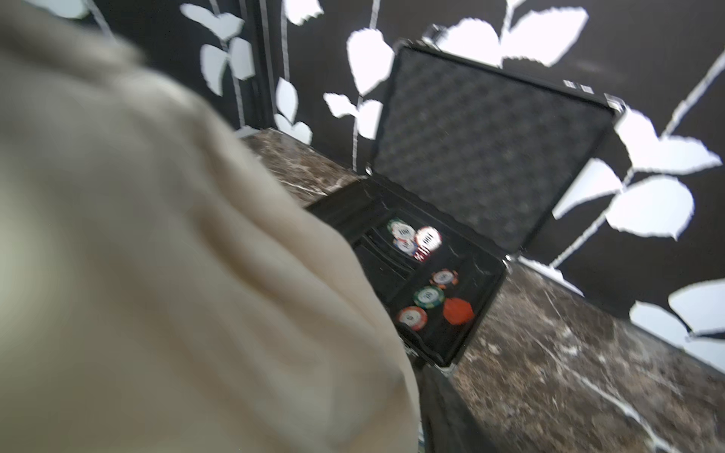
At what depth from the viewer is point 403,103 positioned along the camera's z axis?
41.8 cm

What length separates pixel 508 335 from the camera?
338 mm

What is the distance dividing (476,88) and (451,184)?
127 millimetres

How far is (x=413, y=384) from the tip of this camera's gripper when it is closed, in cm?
2.5

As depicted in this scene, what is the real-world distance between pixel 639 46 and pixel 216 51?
0.686 m

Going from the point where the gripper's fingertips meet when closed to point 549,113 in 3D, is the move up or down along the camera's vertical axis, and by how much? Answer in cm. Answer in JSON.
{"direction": "up", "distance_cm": 18.3}

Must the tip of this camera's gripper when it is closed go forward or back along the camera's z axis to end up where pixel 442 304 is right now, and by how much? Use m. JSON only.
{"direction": "forward", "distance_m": 0.246}

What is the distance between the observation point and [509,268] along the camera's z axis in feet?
1.230

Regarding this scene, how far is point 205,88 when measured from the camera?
1.817 ft

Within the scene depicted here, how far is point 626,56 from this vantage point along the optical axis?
282mm

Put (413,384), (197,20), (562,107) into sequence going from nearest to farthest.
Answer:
(413,384) → (562,107) → (197,20)

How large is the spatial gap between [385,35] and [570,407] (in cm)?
54.7

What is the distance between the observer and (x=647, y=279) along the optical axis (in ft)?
1.195

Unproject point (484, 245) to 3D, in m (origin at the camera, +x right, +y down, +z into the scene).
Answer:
(0.196, 0.018, 0.395)

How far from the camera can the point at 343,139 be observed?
585mm

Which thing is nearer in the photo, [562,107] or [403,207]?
[562,107]

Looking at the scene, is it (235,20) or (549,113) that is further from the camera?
(235,20)

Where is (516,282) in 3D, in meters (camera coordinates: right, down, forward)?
(0.251, 0.074, 0.403)

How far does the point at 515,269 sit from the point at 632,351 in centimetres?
16.5

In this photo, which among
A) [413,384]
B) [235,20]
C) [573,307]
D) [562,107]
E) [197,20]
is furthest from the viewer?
[235,20]

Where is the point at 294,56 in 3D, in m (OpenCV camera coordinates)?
(-0.142, -0.362, 0.558)

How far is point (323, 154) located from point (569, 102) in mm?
475

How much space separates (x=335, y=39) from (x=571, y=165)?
0.439 metres

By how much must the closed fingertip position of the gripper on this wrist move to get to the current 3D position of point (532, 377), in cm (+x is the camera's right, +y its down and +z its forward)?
(20.8, 11.1, 20.9)

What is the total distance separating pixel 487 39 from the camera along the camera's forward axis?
13.70 inches

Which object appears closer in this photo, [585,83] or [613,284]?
[585,83]

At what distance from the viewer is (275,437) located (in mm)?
63
